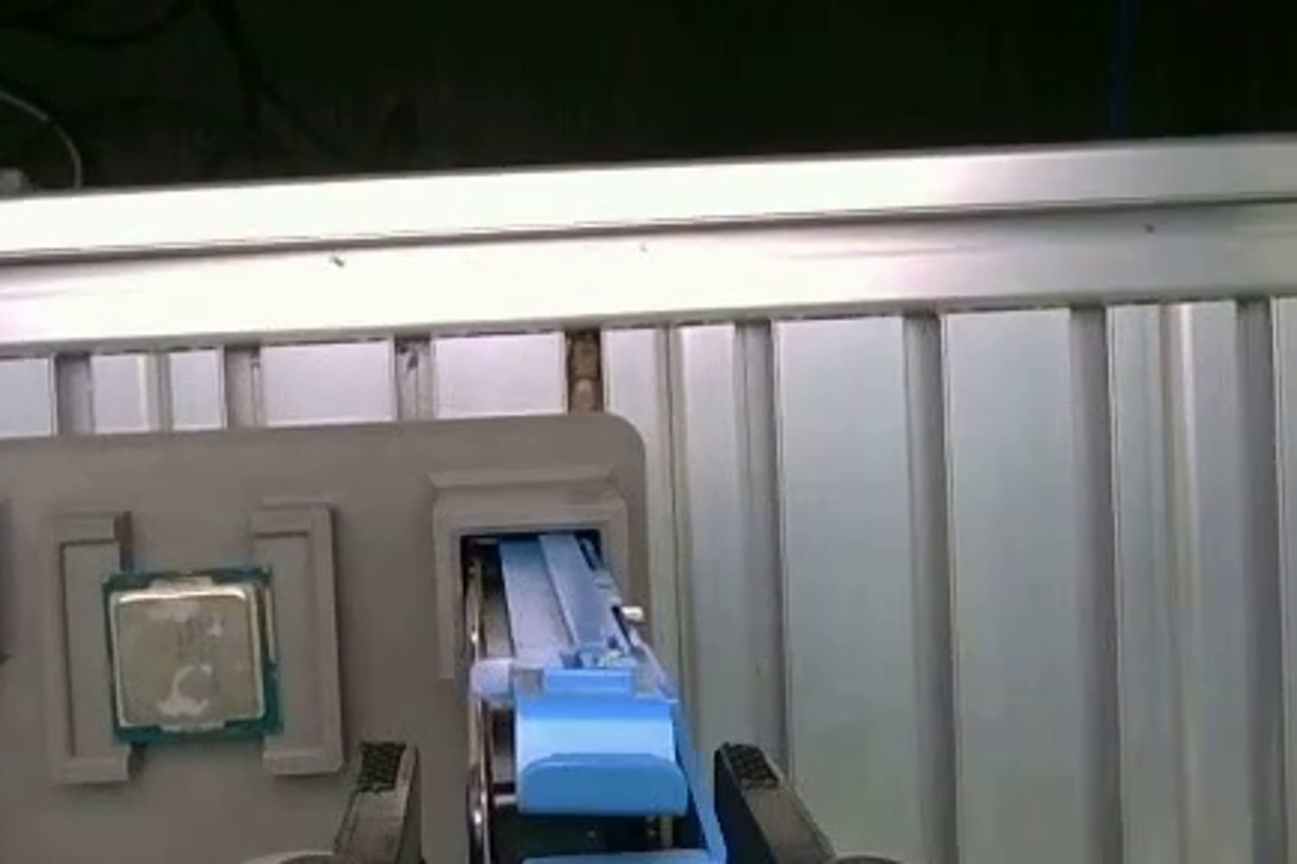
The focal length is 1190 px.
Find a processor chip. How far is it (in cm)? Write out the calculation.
Location: (189, 656)
Edges: (107, 661), (274, 648)
Apparent size = √((274 − 107)² + (661 − 648)²) = 168 px
Physical size ≈ 3.7 cm
Distance = focal length × physical size ÷ apparent size = 1190 × 3.7 ÷ 168 = 26.2 cm
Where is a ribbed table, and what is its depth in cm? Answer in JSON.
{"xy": [1041, 560], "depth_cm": 27.9}
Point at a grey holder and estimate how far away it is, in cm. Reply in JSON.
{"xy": [533, 458], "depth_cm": 26.8}
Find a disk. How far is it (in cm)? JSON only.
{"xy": [593, 739], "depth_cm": 12.2}
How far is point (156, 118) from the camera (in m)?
1.09
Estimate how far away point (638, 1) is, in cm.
109.2
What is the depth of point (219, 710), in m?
0.26
